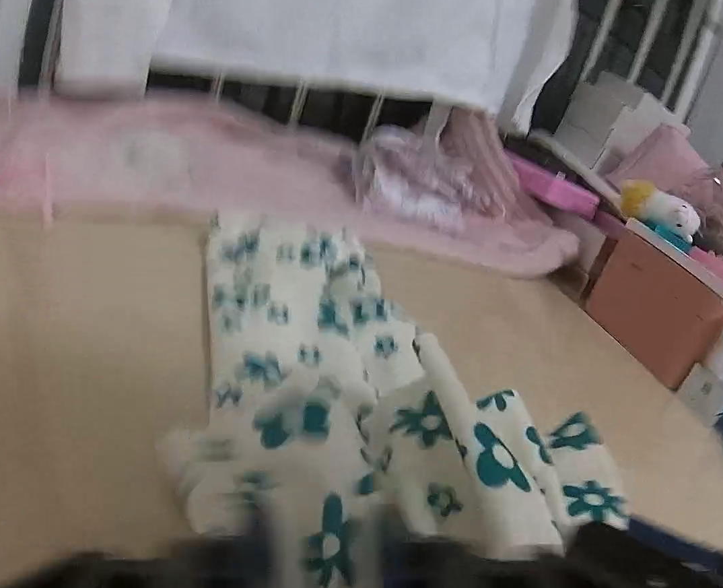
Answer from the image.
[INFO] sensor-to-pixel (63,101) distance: 584 mm
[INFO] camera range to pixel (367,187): 638 mm
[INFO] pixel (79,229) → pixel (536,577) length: 412 mm
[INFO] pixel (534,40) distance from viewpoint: 758 mm
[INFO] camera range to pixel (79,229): 371 mm
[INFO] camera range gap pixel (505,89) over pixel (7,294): 518 mm
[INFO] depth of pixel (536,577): 77 mm
